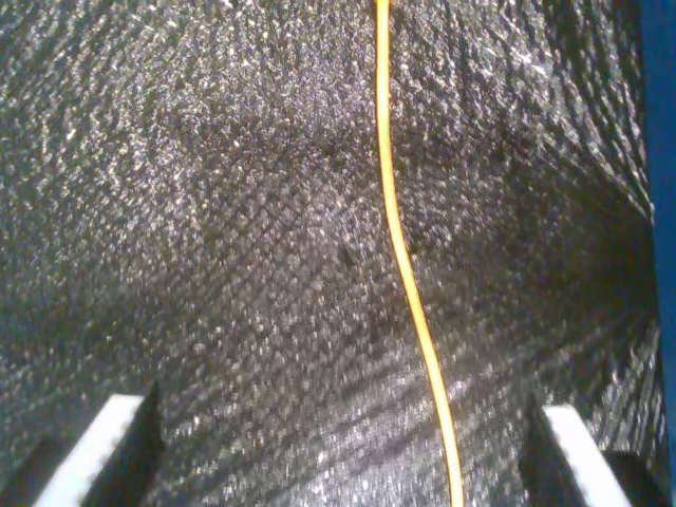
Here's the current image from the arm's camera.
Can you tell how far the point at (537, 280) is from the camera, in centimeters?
35.3 centimeters
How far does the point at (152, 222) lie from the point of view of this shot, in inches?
13.2 inches
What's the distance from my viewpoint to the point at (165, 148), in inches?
13.2 inches
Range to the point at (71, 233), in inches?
13.0 inches
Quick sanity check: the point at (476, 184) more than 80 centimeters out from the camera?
No
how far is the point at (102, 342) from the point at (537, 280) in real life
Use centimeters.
23.2 centimeters
